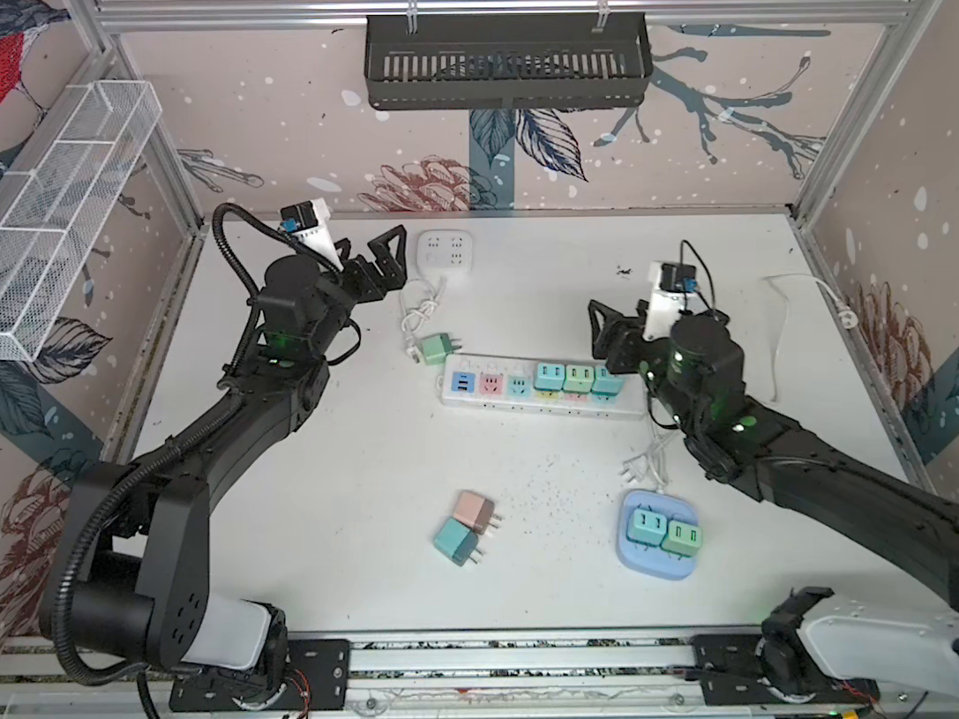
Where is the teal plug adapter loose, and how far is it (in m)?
(648, 527), 0.788 m
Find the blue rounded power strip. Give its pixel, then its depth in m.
(654, 560), 0.806 m
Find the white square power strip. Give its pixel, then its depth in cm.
(447, 250), 114.7 cm
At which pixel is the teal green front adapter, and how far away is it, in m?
(453, 538), 0.835 m
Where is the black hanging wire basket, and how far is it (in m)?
(412, 62), 0.958 m
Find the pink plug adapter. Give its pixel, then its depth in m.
(474, 511), 0.858 m
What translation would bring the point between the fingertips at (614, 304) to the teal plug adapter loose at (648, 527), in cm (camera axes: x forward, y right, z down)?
-4.7, 3.0, 27.1
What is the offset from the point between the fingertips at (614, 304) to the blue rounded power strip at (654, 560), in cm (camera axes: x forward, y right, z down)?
-3.0, 4.3, 32.0
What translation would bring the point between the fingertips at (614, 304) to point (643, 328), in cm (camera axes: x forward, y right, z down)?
-10.1, 1.0, 2.2
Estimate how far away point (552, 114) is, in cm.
112.7
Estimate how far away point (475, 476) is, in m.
0.906
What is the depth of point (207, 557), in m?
0.476
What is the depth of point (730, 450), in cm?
61.5
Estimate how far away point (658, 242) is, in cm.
120.3
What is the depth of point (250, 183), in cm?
122.2
